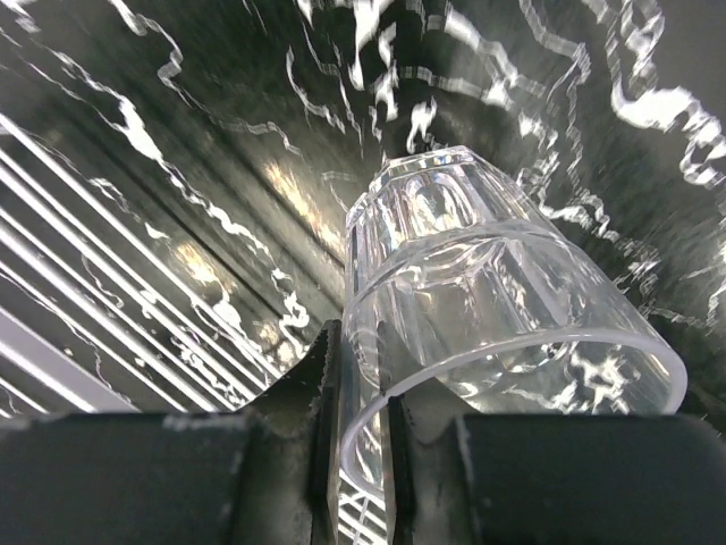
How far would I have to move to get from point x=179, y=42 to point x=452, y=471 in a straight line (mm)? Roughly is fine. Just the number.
217
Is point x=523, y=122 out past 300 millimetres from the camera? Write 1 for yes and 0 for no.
0
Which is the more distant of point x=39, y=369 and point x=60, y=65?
point x=39, y=369
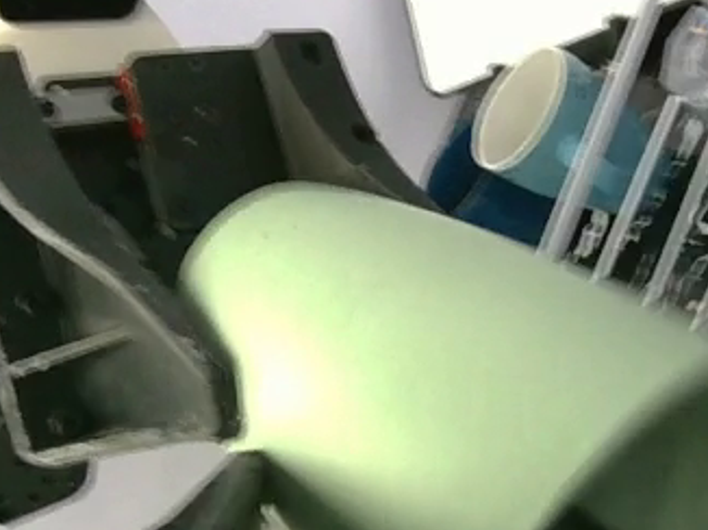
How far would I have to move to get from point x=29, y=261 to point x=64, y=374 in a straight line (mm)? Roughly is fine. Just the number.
29
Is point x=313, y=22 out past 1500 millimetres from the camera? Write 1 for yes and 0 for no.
0
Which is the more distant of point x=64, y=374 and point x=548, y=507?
point x=64, y=374
